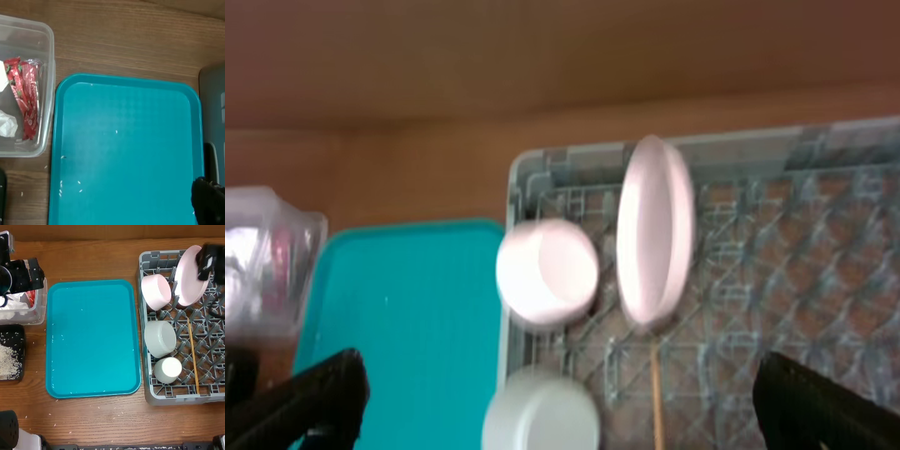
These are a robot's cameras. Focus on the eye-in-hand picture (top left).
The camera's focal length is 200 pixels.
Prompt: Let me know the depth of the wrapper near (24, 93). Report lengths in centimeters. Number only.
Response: 33.7

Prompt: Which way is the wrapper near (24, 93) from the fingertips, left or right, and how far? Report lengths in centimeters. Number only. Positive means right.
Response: -11.9

